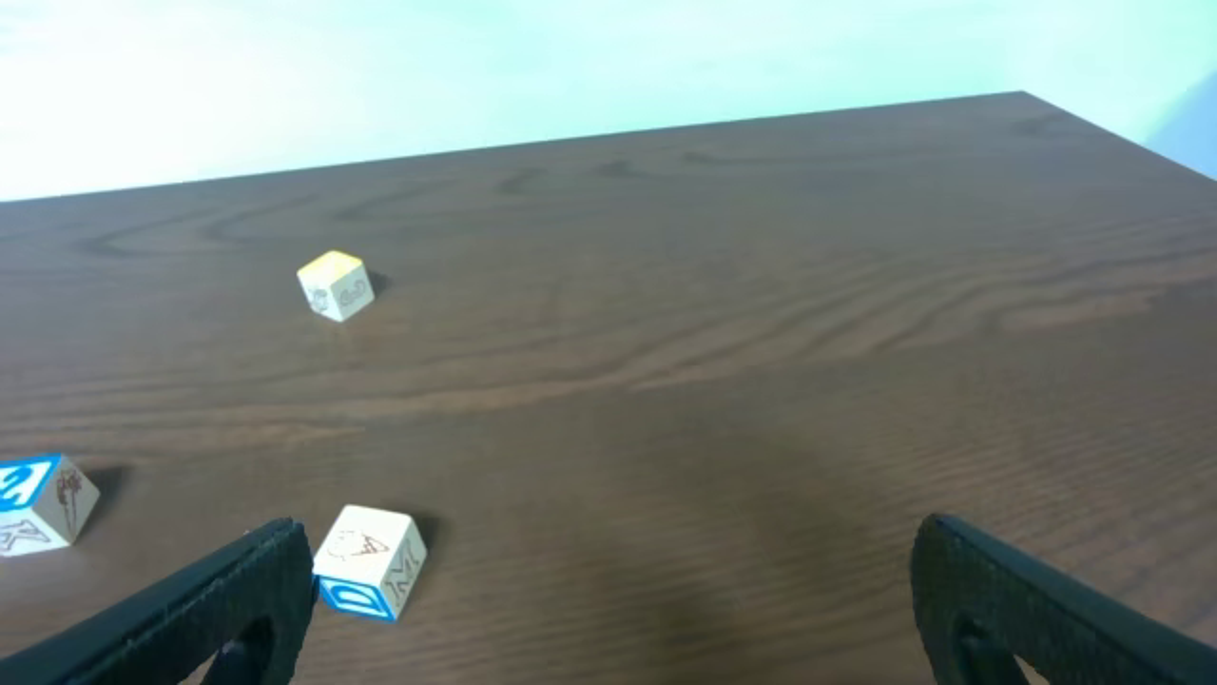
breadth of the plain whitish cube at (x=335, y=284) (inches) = 1.5
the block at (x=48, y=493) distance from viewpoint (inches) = 10.5
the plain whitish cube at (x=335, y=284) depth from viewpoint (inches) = 14.9
